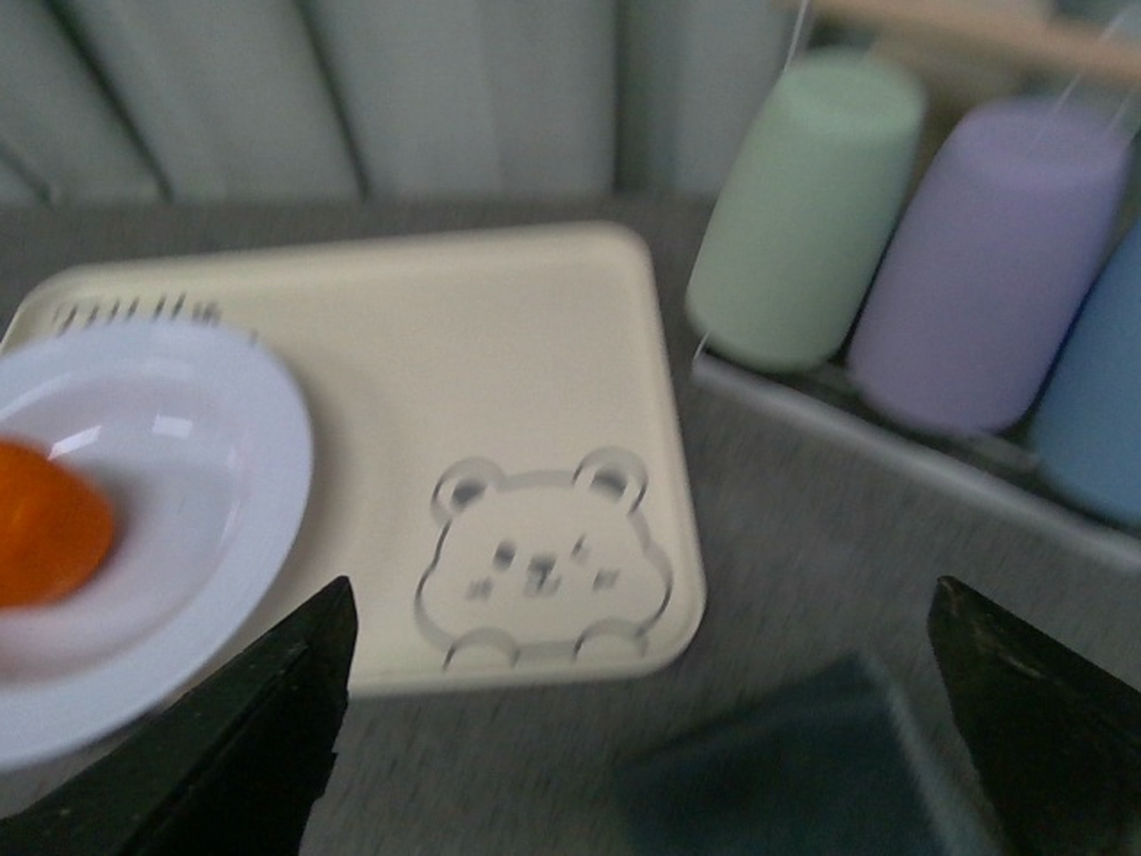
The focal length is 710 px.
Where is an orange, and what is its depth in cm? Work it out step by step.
Location: (57, 521)
Edge pixels: (57, 464), (57, 598)
Apparent size = 598 - 464 = 134 px
Real size ~ 6.0 cm
Distance from the camera = focal length * real size / apparent size = 710 * 6.0 / 134 = 31.8 cm
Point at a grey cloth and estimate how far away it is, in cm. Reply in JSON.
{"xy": [826, 548], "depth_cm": 32.7}
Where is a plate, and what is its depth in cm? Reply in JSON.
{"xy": [175, 414], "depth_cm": 38.8}
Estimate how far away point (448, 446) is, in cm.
36.8
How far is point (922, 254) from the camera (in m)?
0.258
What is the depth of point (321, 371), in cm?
40.3
